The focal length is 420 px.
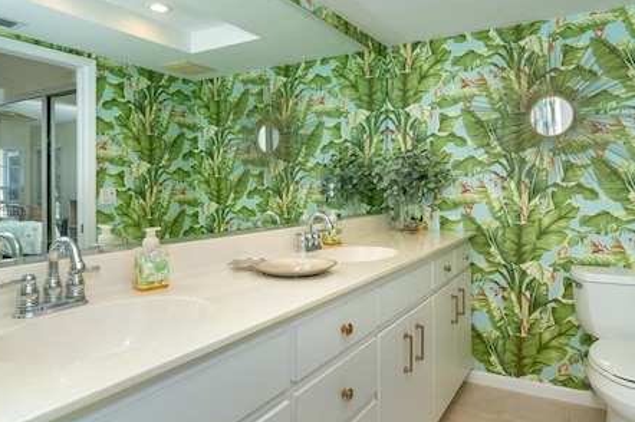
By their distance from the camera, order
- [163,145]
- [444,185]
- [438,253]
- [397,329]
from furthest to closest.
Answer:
[444,185] > [438,253] > [397,329] > [163,145]

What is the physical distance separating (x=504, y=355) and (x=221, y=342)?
2.13 meters

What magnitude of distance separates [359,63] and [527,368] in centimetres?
204

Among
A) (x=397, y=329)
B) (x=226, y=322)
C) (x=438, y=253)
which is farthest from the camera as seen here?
(x=438, y=253)

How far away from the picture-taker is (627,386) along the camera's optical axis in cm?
152

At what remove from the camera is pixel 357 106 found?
253cm

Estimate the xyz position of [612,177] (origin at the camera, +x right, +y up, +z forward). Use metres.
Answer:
(1.55, 0.18, 2.10)

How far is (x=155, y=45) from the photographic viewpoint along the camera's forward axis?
131 cm

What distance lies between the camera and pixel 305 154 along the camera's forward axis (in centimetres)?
207

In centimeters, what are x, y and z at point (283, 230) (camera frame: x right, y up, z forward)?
(-14, -9, 188)

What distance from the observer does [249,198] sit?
1697 mm

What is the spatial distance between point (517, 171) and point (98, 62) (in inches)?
82.4

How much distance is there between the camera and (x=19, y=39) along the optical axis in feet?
3.27

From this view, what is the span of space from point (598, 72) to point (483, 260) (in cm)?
119

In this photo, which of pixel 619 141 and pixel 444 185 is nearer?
pixel 619 141

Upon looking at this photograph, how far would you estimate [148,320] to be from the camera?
3.63 feet

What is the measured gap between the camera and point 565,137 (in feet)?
7.22

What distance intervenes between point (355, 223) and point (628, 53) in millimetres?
1662

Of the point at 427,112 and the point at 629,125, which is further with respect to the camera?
the point at 427,112

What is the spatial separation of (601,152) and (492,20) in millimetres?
930

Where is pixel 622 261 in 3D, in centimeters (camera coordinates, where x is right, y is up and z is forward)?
(160, -27, 209)

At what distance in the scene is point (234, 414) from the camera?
87 centimetres

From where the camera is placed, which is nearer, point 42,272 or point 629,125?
point 42,272
